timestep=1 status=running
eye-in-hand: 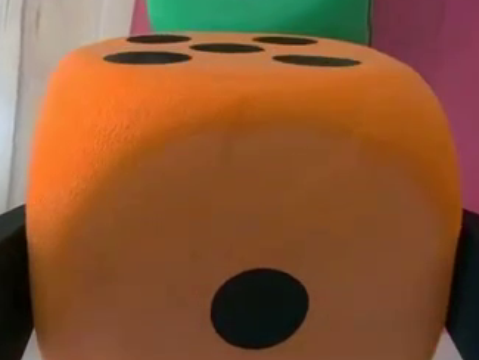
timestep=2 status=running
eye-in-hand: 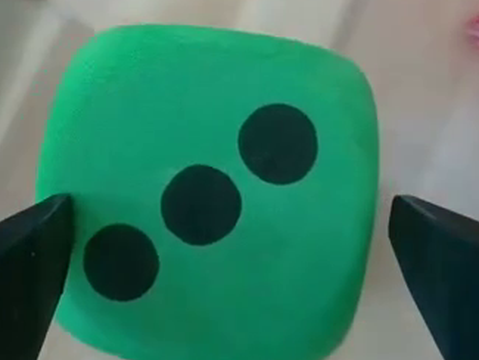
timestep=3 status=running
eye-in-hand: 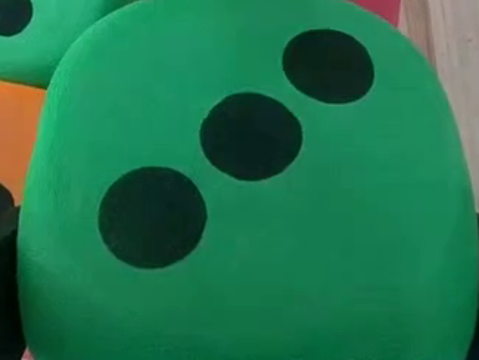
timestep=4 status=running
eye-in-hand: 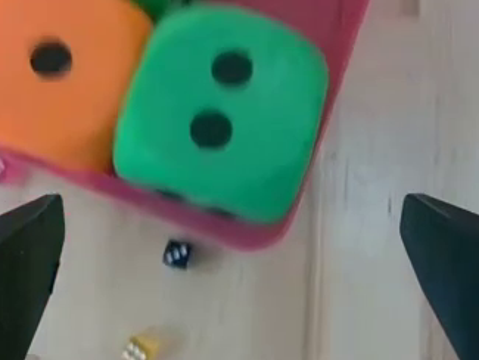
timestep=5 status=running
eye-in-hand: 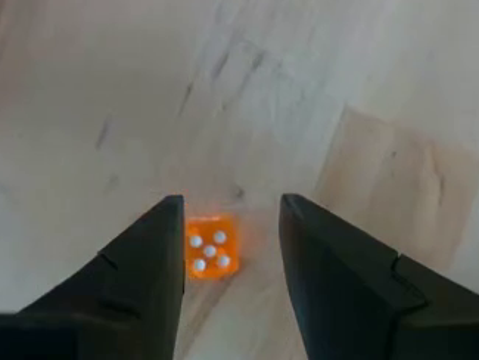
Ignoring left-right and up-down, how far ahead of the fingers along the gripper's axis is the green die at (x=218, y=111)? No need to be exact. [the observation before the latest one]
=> 8 centimetres
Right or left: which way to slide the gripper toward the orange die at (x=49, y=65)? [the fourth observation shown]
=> left
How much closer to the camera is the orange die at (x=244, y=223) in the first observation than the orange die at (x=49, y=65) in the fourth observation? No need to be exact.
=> 12 centimetres
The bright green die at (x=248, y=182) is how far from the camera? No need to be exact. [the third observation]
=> 8 centimetres
